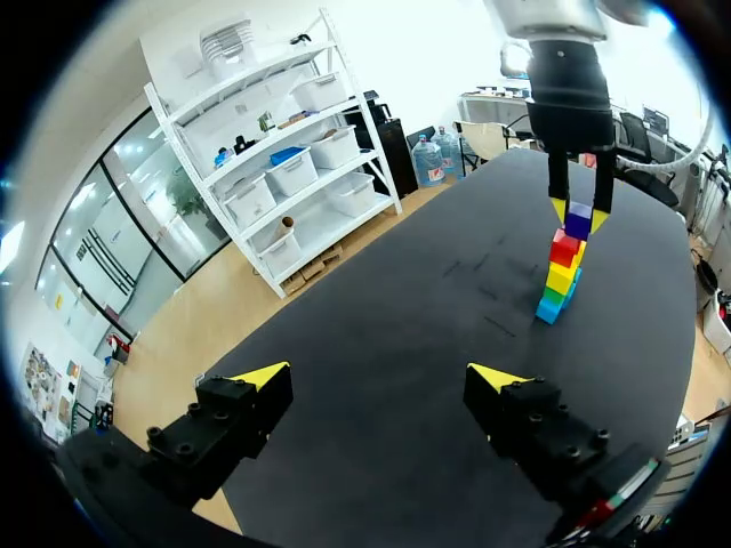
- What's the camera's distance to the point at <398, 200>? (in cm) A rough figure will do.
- That's 184 cm.
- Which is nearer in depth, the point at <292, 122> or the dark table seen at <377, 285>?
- The nearer one is the dark table seen at <377, 285>.
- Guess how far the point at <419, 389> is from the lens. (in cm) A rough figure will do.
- Estimated at 27 cm.
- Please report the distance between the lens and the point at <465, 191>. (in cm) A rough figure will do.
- Close to 54 cm.
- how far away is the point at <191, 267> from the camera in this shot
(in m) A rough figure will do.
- The camera is 2.48 m from the point at <191, 267>.
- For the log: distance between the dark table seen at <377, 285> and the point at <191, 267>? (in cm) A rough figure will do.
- About 320 cm apart.
